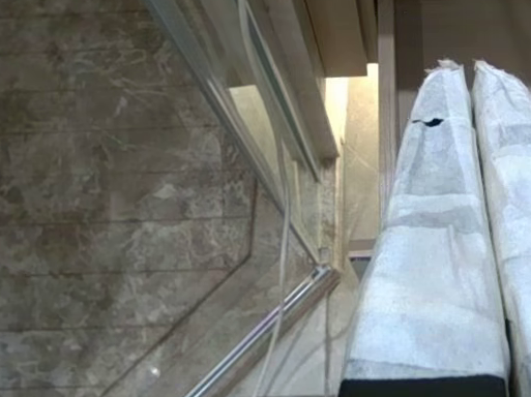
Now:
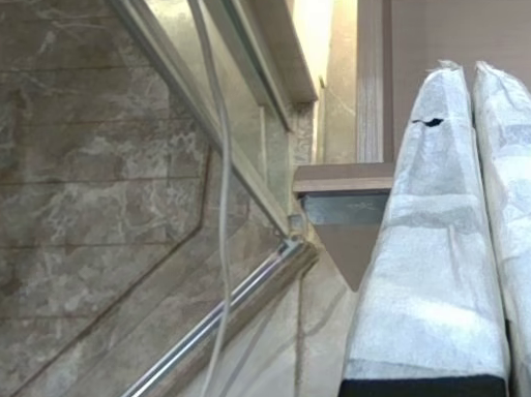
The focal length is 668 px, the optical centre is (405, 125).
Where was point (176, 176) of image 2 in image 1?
[229, 216]
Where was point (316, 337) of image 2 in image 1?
[340, 340]
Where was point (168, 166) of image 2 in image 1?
[222, 208]
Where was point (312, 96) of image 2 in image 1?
[335, 153]
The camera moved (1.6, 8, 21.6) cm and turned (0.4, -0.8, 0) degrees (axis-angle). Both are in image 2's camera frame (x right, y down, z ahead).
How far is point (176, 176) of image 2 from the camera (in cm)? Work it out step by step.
Match in image 1: (229, 216)
Lens distortion: small
Corrected for the turn = (229, 216) rotated by (-0.4, 0.8, 0) degrees = (239, 220)
Parallax in x = 239 - 176 = 63 px
Pixels from centre = 239 - 405 = -166 px
Depth = (focal length × move right - pixels from centre × move ahead) / parallax = (668 × 1.6 - (-166) × 21.6) / 63 = (1068.8 - (-3585.6)) / 63 = 4654.4 / 63 = 73.9 cm
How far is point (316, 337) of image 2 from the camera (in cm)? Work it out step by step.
Match in image 1: (340, 340)
Lens distortion: small
Corrected for the turn = (340, 340) rotated by (-0.4, 0.8, 0) degrees = (349, 345)
Parallax in x = 349 - 316 = 33 px
Pixels from centre = 349 - 405 = -56 px
Depth = (focal length × move right - pixels from centre × move ahead) / parallax = (668 × 1.6 - (-56) × 21.6) / 33 = (1068.8 - (-1209.6)) / 33 = 2278.4 / 33 = 69.0 cm
